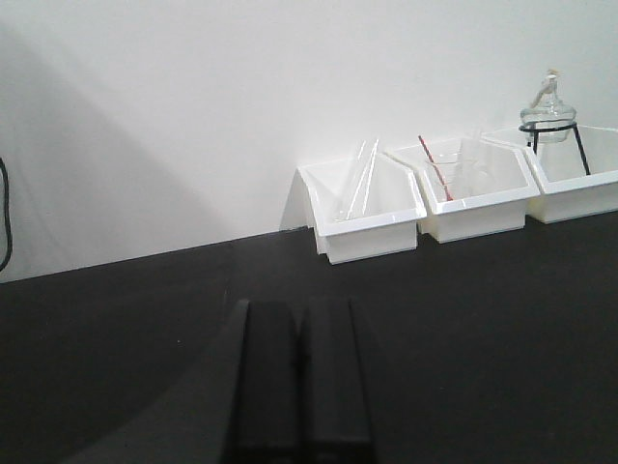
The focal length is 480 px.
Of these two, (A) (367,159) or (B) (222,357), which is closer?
(B) (222,357)

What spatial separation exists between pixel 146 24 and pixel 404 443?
0.822 metres

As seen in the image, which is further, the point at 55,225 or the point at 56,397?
the point at 55,225

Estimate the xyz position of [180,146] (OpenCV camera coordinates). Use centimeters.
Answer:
(-20.5, -11.2, 82.9)

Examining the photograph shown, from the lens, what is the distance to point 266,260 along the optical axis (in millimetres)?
752

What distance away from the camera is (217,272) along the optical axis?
0.739m

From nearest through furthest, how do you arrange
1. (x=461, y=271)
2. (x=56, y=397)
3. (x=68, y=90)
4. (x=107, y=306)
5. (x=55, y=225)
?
(x=56, y=397)
(x=461, y=271)
(x=107, y=306)
(x=68, y=90)
(x=55, y=225)

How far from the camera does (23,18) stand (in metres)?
0.752

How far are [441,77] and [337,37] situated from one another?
20.0cm

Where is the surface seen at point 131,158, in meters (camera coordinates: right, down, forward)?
(-0.287, -0.091, 0.825)

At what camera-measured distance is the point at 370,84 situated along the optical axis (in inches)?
32.99

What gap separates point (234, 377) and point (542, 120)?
770mm

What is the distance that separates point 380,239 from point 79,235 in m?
0.530

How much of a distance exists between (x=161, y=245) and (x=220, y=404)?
828mm

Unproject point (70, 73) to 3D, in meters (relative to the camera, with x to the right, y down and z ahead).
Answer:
(-0.371, -0.222, 0.781)

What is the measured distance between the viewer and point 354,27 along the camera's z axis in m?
0.811

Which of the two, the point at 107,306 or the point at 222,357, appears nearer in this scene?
the point at 222,357

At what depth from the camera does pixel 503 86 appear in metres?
0.868

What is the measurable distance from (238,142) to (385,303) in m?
0.416

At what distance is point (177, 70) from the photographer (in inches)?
31.38

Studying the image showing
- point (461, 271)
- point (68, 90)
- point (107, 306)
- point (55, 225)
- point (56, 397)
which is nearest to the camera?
point (56, 397)

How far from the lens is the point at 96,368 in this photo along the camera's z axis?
0.530 meters

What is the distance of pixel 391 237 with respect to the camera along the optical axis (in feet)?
2.244
